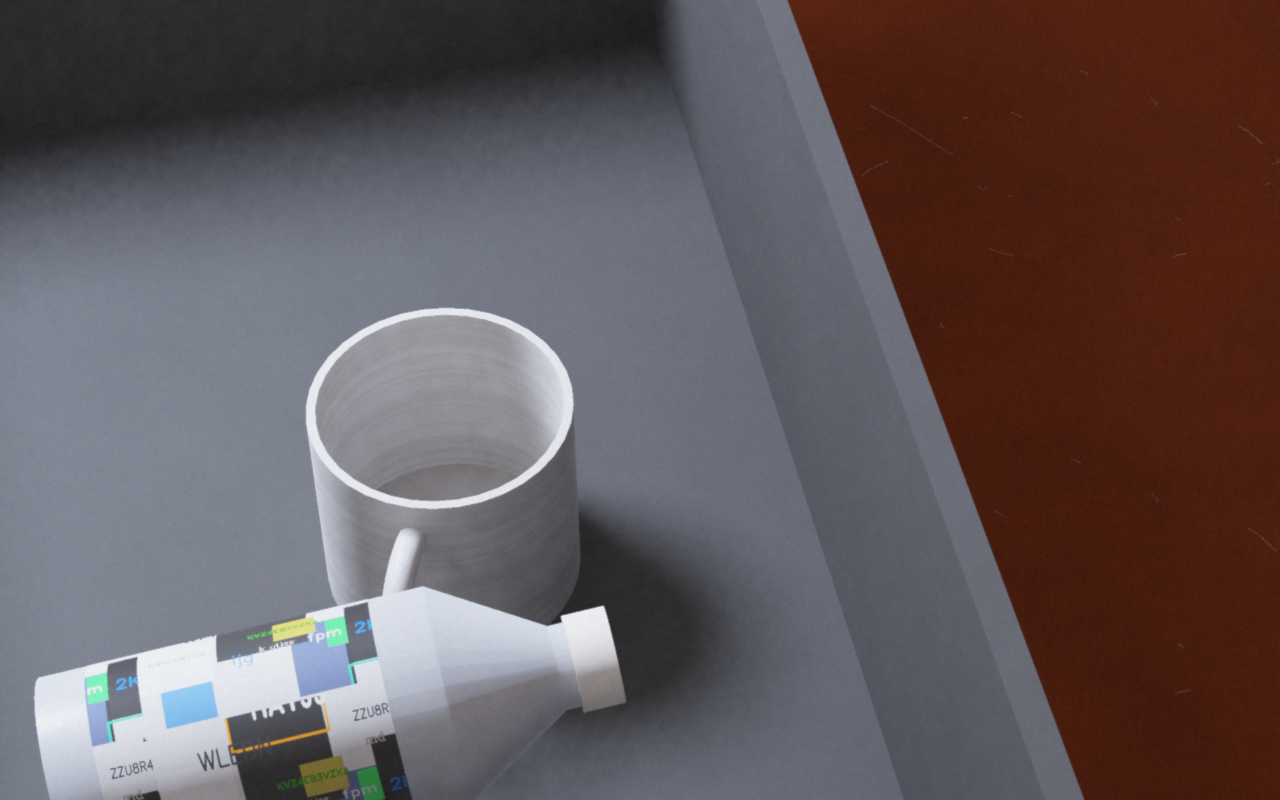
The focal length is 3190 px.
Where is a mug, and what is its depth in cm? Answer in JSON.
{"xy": [446, 442], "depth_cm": 116.4}
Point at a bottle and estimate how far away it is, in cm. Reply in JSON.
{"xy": [326, 705], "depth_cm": 93.2}
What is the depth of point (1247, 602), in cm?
113.4
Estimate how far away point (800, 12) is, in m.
1.346
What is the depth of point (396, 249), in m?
1.252
